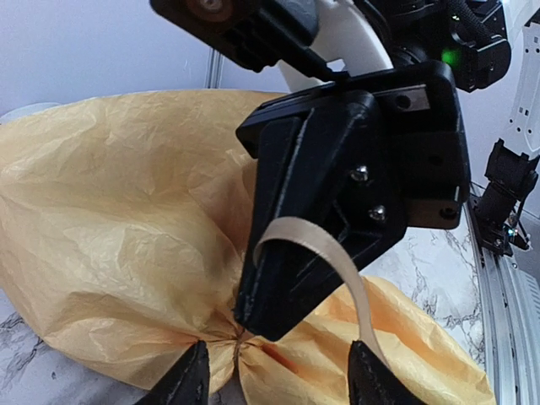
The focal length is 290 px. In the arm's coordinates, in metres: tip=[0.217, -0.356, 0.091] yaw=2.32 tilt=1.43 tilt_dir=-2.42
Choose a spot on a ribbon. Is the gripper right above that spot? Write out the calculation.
Ribbon: pixel (297, 224)
Spot straight below the gripper: (278, 356)
Error right in the image: about -0.003 m
Error up in the image: about 0.017 m
Image right, in the arm's axes = (cos(yaw), sin(yaw)) = (cos(2.32), sin(2.32)) = (-0.681, 0.732)
Image up, in the arm's axes = (-sin(yaw), cos(yaw)) = (-0.732, -0.681)
Move = error right * image right + error up * image up = -0.003 * (-0.681, 0.732) + 0.017 * (-0.732, -0.681) = (-0.010, -0.014) m
New position = tip + move = (0.217, -0.356) + (-0.010, -0.014) = (0.207, -0.370) m
Distance to move = sqrt((-0.010)^2 + (-0.014)^2) = 0.017 m
Lined up (within 0.02 m)? 0.017 < 0.02, so yes
